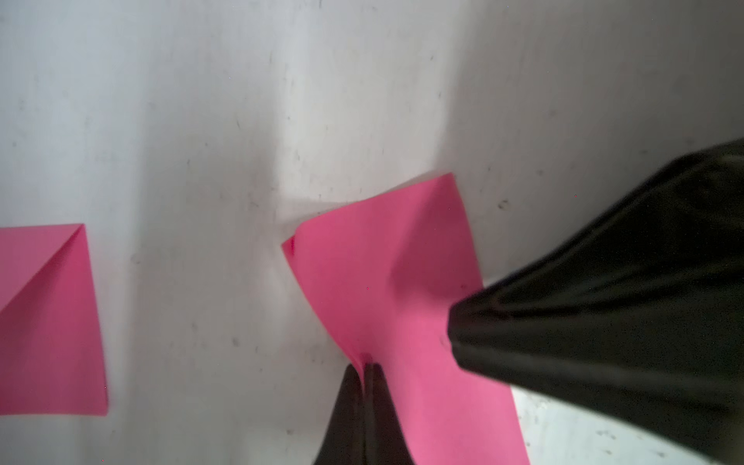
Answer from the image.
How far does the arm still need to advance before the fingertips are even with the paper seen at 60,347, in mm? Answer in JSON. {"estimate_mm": 13}
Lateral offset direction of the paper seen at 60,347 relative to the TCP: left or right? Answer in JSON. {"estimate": "left"}
